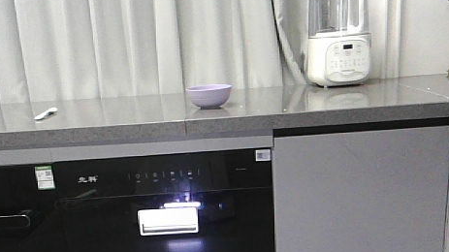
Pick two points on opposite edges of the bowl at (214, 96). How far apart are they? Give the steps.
Physical size ≈ 11.3 cm
Endpoints: (189, 96), (229, 96)
Apparent size = 229 - 189 = 40 px
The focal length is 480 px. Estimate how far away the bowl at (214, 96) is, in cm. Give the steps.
Distance from the camera = focal length * physical size / apparent size = 480 * 11.3 / 40 = 135.6 cm
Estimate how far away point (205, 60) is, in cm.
183.3
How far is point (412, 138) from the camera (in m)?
1.255
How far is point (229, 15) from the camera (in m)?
1.794
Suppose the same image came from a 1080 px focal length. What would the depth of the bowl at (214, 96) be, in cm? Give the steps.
Distance from the camera = focal length * physical size / apparent size = 1080 * 11.3 / 40 = 305.1 cm
